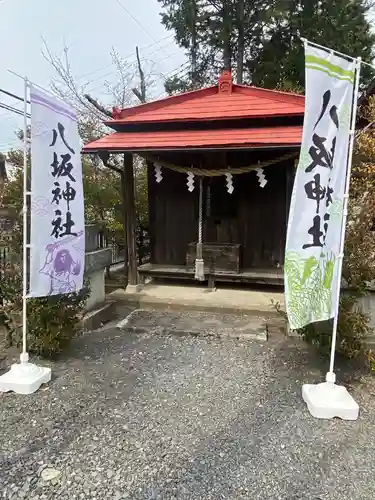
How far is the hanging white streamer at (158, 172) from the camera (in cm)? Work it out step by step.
Edge pixels: (156, 162), (158, 183)
Actual size ≈ 40.0 cm
Size in the image = √((158 − 156)² + (183 − 162)²) = 21 px
Focal length ≈ 380 px
Distance = focal length × actual size ÷ size in the image = 380 × 40.0 ÷ 21 = 723.8 cm
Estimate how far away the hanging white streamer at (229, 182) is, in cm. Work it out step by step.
Edge pixels: (228, 172), (230, 194)
Actual size ≈ 39.5 cm
Size in the image = √((230 − 228)² + (194 − 172)²) = 22 px
Distance = focal length × actual size ÷ size in the image = 380 × 39.5 ÷ 22 = 682.3 cm
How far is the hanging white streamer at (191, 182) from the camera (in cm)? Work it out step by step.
Edge pixels: (190, 172), (190, 192)
Actual size ≈ 36.7 cm
Size in the image = 192 − 172 = 20 px
Distance = focal length × actual size ÷ size in the image = 380 × 36.7 ÷ 20 = 697.3 cm
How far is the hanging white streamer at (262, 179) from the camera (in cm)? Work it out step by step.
Edge pixels: (258, 168), (264, 187)
Actual size ≈ 35.6 cm
Size in the image = √((264 − 258)² + (187 − 168)²) = 20 px
Distance = focal length × actual size ÷ size in the image = 380 × 35.6 ÷ 20 = 676.4 cm
